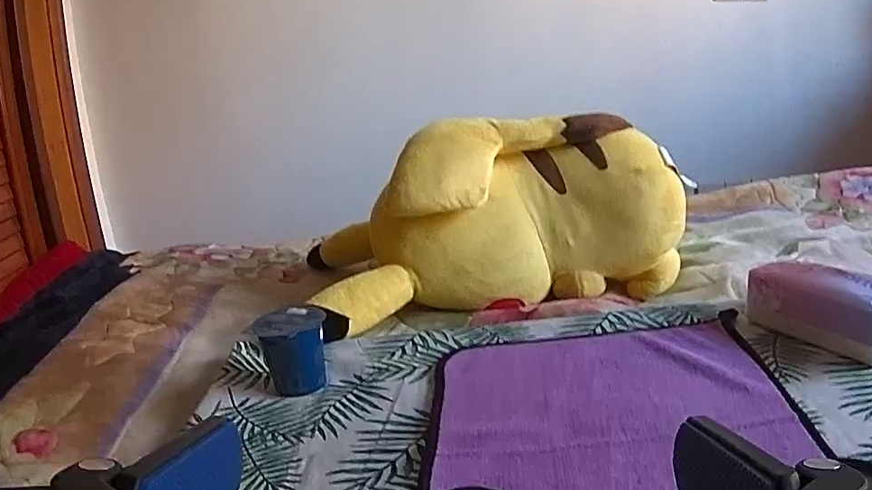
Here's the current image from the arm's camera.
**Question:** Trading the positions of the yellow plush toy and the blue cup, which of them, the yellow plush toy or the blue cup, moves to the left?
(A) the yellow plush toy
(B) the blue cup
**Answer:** (A) the yellow plush toy

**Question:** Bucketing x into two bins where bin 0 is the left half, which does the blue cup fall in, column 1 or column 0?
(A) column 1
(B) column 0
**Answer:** (B) column 0

